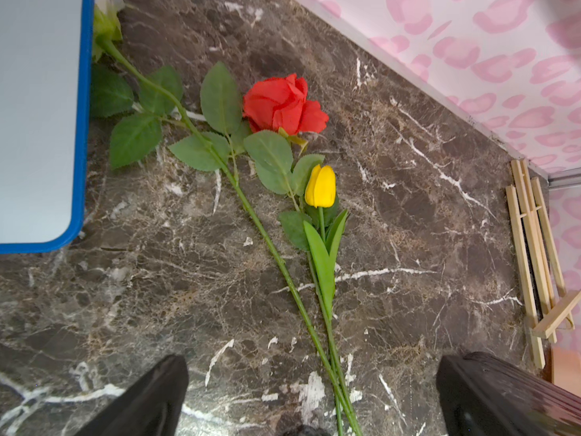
The yellow tulip @ <321, 187> width, in cm? No need to be exact.
3 centimetres
Depth reading at the blue-rimmed whiteboard, in cm? No need to be exact.
17 centimetres
how far is it the yellow tulip @ <321, 187> to the blue-rimmed whiteboard @ <15, 30>
Give it in cm. No need to be exact.
25 centimetres
